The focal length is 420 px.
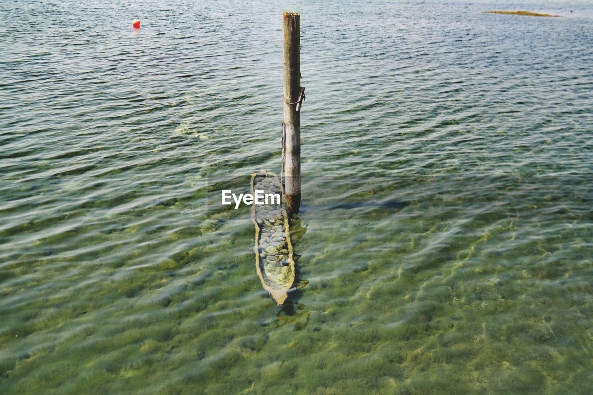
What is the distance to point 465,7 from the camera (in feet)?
220

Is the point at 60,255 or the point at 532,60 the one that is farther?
the point at 532,60

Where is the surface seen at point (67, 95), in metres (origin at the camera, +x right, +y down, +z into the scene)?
(-11.47, -5.14, 21.09)

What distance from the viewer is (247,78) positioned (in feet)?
81.9

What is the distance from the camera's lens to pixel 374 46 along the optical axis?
35156mm

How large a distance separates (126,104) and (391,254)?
1552cm

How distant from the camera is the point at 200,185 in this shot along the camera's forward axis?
1287cm

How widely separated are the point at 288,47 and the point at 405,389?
764cm

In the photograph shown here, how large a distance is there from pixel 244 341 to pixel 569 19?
6069cm

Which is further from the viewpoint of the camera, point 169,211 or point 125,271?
point 169,211

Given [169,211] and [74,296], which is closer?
[74,296]

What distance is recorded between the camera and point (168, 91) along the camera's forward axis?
22219 mm

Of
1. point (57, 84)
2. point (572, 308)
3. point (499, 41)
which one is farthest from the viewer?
point (499, 41)

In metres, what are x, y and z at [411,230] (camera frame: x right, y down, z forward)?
(2.97, 0.85, 10.89)

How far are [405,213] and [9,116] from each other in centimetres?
1686

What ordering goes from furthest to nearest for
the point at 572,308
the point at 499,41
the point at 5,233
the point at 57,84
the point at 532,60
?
the point at 499,41 > the point at 532,60 > the point at 57,84 > the point at 5,233 > the point at 572,308

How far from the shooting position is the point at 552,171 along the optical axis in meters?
13.9

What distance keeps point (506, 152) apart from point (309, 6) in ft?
195

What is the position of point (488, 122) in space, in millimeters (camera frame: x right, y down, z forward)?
(8303, -3225, 18172)

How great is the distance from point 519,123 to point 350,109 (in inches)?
288

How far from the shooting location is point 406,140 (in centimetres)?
1648

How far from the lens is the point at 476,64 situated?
2872 centimetres

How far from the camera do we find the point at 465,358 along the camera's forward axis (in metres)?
7.29
